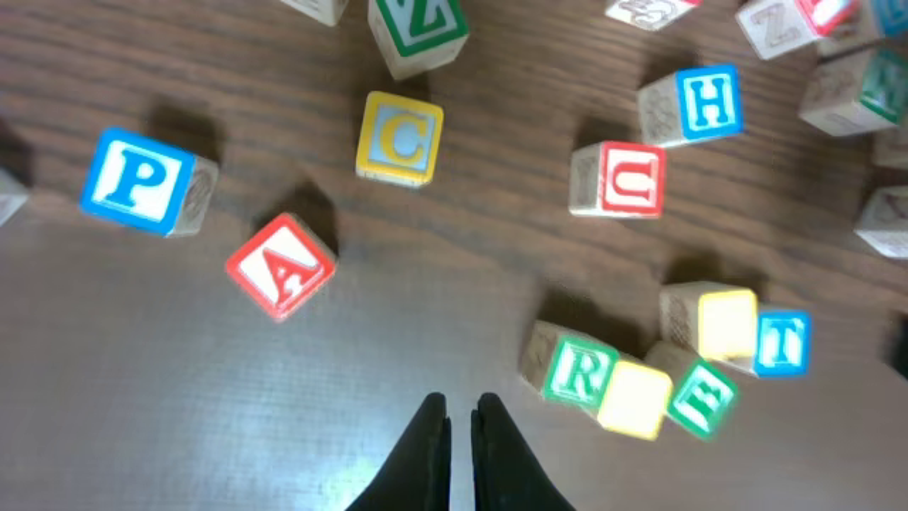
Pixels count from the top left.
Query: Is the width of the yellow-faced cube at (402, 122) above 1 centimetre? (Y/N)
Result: Y
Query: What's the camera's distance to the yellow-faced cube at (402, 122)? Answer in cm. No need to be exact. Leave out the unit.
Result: 18
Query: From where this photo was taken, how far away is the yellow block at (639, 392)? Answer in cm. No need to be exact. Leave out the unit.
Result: 21
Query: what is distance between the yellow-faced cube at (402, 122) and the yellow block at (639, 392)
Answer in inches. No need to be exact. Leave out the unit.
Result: 6
